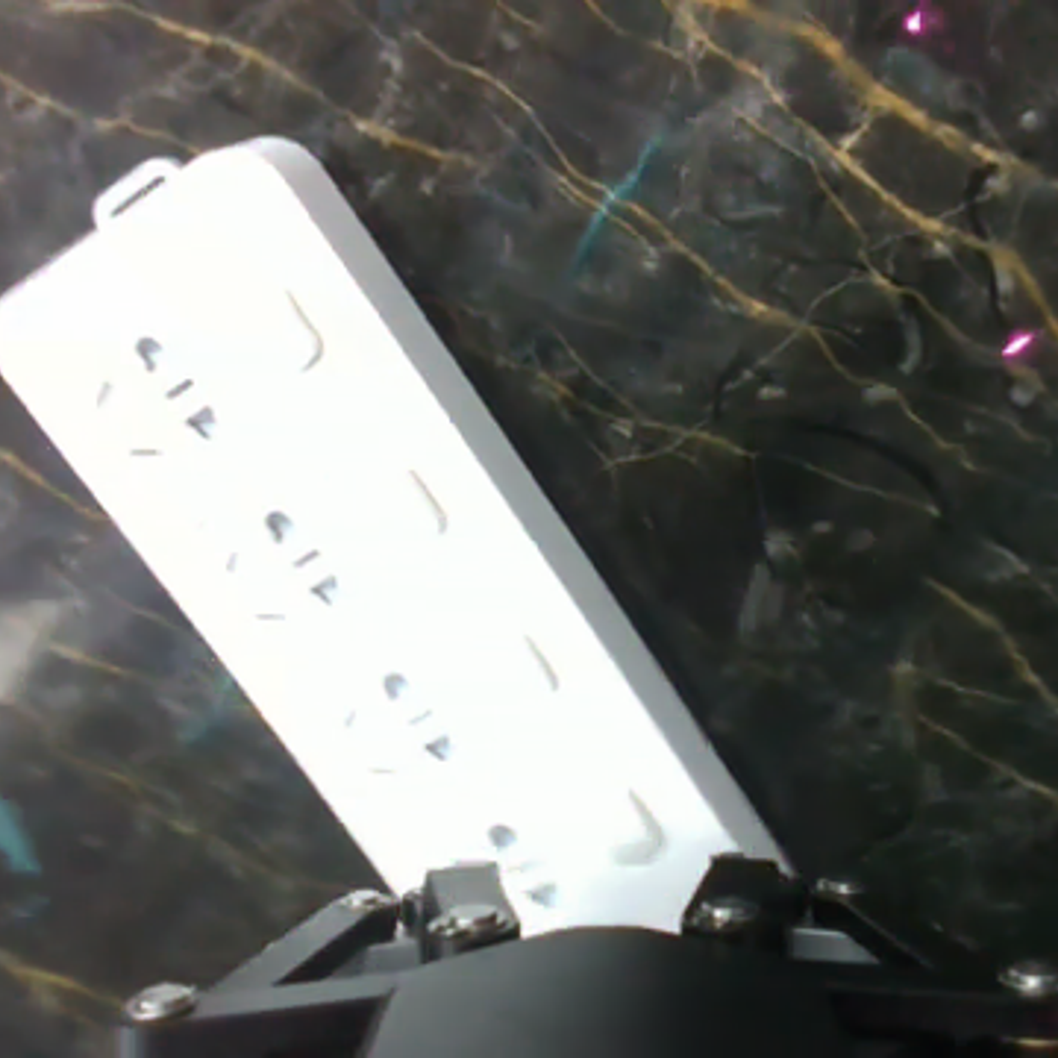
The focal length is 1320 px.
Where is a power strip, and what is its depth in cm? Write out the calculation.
Location: (233, 371)
Endpoints: (231, 668), (525, 468)
Span in the image = √((525 - 231)² + (668 - 468)²) = 356 px
Actual span ≈ 7.5 cm
Distance from the camera = focal length × actual span / span in the image = 1320 × 7.5 / 356 = 27.8 cm
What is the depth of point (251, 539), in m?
0.269
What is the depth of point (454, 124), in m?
0.267
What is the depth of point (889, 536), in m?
0.285
